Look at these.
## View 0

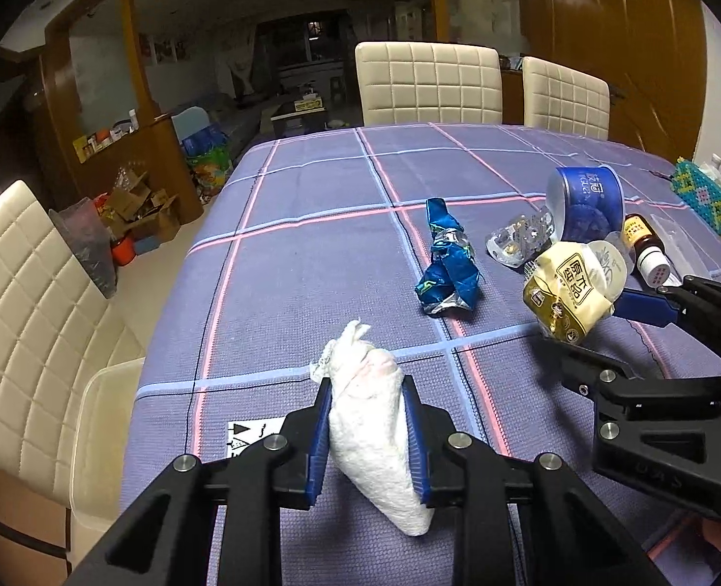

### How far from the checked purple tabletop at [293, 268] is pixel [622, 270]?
23cm

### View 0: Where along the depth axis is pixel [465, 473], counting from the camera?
6cm

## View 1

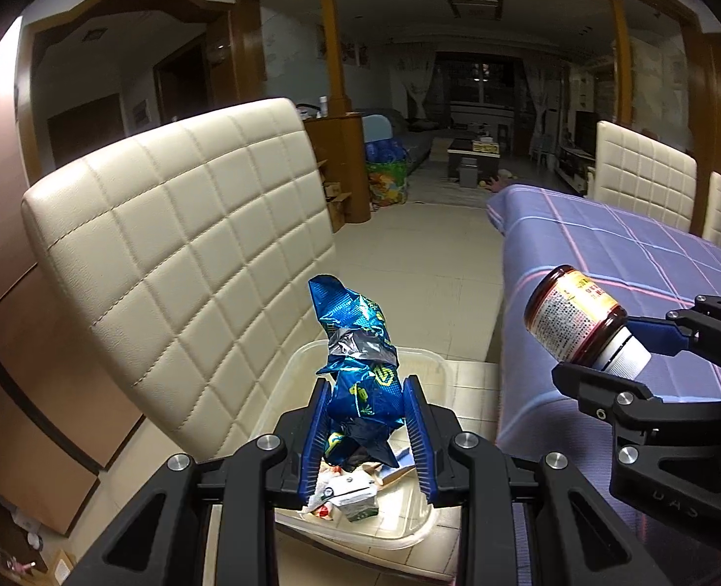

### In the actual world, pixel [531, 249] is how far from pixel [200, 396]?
41cm

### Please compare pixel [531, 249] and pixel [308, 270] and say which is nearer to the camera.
pixel [531, 249]

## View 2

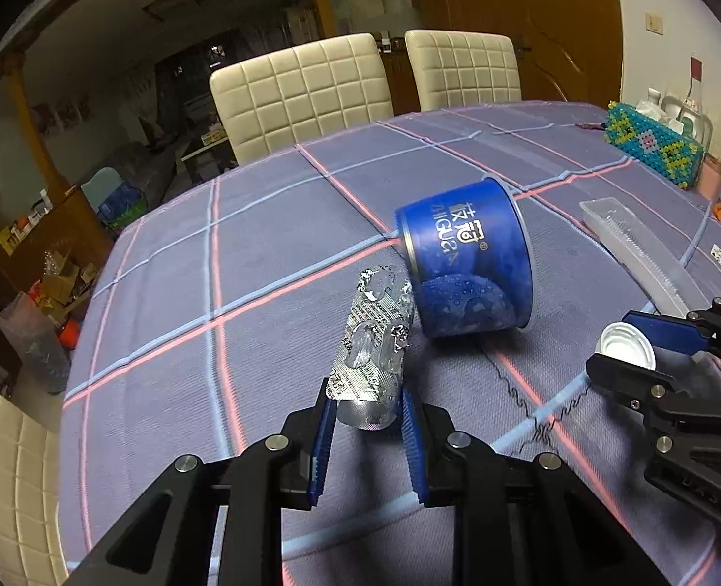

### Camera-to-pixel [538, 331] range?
15cm

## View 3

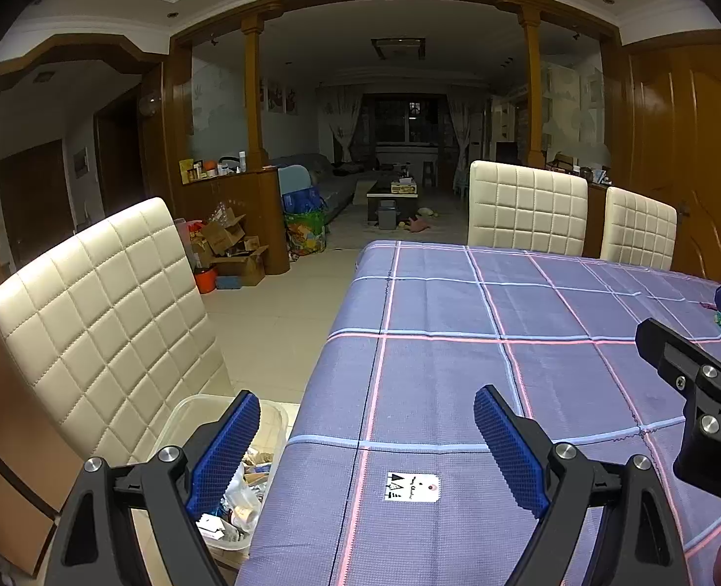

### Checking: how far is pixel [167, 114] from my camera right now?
179cm

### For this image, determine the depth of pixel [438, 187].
533cm

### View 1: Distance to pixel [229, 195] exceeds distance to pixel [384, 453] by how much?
19cm

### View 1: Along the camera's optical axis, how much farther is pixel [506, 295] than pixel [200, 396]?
11cm

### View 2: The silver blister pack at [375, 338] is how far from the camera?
11cm

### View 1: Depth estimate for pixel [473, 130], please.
482cm

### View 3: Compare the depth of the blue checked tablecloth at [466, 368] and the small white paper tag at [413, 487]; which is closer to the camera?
the small white paper tag

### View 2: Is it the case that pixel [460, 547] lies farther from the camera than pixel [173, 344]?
no

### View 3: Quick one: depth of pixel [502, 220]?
77cm

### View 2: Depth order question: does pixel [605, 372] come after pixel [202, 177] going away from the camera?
no

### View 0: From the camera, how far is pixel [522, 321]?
17cm

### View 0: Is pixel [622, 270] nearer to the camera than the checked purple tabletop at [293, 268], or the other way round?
pixel [622, 270]

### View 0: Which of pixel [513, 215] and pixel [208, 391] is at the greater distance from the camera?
pixel [513, 215]

